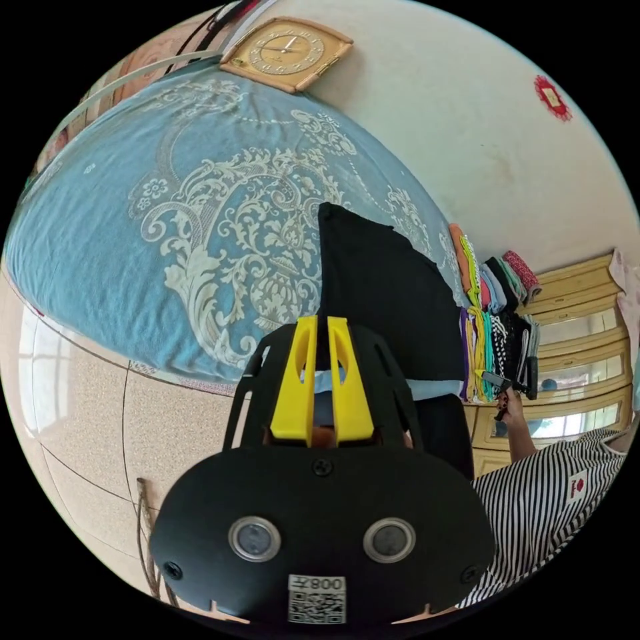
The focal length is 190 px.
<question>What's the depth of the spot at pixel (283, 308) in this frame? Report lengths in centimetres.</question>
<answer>~24.6 centimetres</answer>
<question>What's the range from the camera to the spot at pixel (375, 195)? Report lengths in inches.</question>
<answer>~18.1 inches</answer>
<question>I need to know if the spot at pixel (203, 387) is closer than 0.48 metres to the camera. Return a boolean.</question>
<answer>false</answer>
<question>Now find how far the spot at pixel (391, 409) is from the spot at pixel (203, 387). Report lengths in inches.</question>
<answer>~29.3 inches</answer>
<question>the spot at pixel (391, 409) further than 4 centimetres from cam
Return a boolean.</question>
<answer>true</answer>
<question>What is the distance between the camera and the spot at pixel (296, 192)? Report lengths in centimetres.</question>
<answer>~29.7 centimetres</answer>
